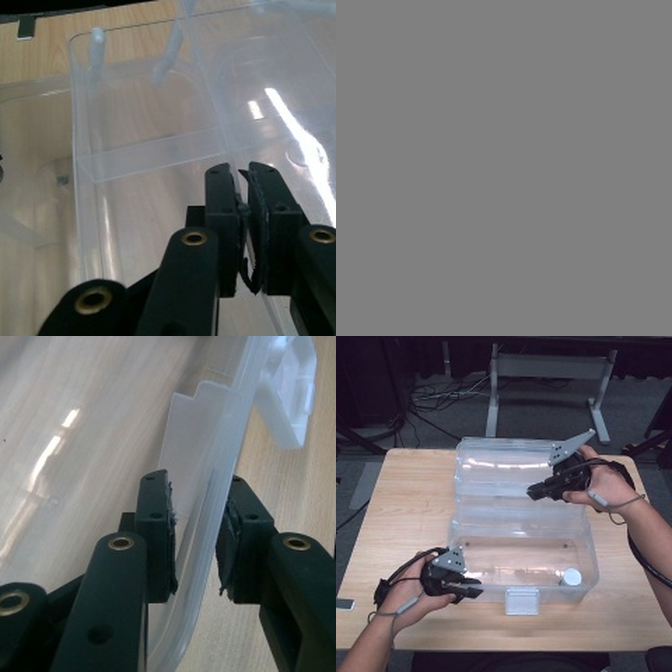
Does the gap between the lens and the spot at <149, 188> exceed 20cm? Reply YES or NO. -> YES.
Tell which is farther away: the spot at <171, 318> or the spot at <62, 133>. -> The spot at <62, 133>, by depth.
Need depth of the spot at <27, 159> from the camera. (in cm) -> 35.3cm, roughly.
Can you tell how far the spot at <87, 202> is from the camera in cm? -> The depth is 31.6cm.
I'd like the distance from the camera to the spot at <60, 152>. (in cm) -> About 35.4cm from the camera.
